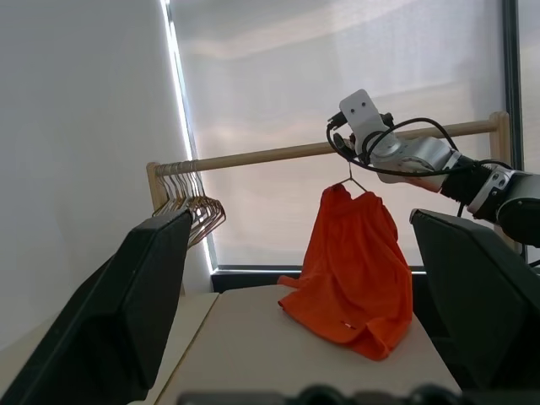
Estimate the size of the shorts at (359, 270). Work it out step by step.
Real size ~ 25.0 cm
Opposite edges: (325, 339), (389, 213)
Size in pixels = sqrt((389 - 325)**2 + (339 - 213)**2) = 141 px
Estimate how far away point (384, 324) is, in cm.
52.8
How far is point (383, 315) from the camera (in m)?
0.562
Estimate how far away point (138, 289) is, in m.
0.067
